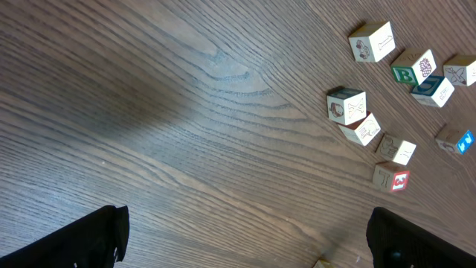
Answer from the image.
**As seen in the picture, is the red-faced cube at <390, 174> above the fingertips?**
Yes

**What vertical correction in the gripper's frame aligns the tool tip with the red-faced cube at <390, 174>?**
Down by 12.2 cm

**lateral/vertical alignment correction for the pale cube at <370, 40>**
Right by 13.3 cm; up by 5.1 cm

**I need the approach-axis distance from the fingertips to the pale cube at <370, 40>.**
~18.9 cm

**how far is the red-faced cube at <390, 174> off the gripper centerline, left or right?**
Right by 20.9 cm

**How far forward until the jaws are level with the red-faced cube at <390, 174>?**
~20.2 cm

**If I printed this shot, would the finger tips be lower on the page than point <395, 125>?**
Yes

